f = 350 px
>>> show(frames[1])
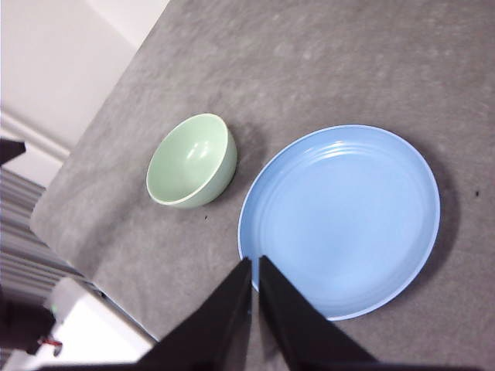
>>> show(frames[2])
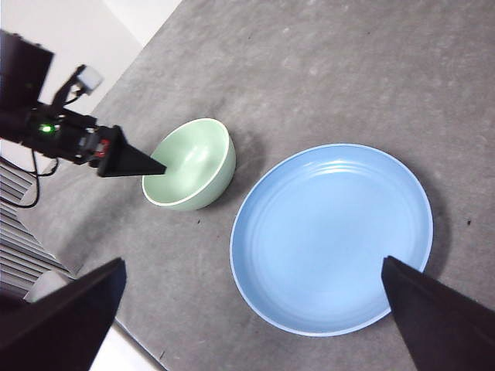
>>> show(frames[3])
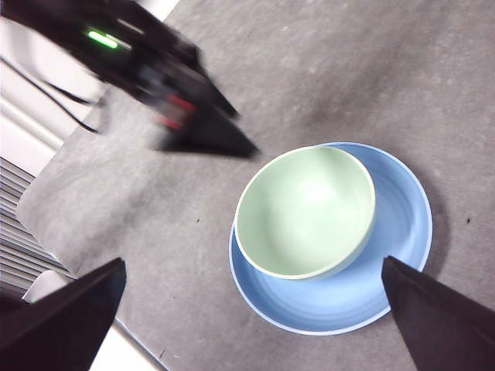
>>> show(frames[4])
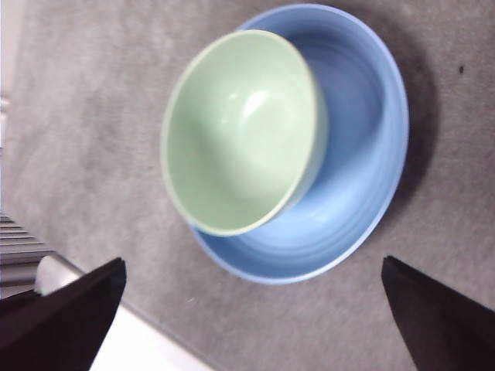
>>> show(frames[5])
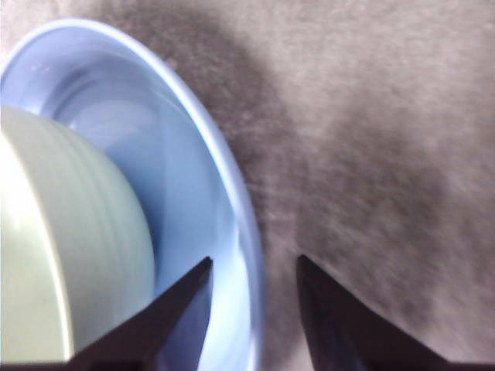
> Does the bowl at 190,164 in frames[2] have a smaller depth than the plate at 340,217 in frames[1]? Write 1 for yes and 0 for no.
0
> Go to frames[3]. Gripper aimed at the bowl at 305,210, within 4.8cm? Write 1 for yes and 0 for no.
0
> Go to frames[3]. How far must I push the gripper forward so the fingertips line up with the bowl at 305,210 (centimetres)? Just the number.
23.4
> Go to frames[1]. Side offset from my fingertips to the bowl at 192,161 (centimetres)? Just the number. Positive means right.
-9.3
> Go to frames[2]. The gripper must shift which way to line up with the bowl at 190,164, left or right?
left
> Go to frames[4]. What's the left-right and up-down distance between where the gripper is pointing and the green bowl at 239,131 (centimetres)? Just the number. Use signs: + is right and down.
(-1.2, -0.8)
